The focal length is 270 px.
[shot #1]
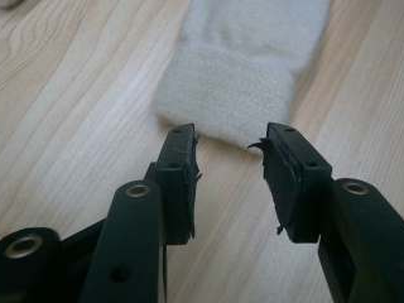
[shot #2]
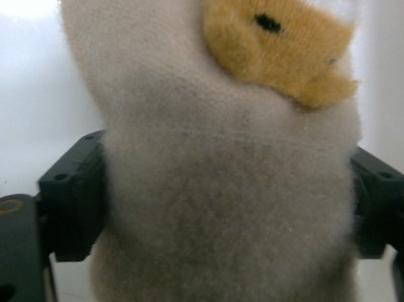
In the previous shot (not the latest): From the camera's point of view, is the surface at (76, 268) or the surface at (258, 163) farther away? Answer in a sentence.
I'd go with the surface at (258, 163).
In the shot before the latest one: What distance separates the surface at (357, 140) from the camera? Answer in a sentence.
I'd estimate 0.165 m.
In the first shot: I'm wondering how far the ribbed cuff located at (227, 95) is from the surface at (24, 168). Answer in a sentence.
That's roughly 0.115 m.
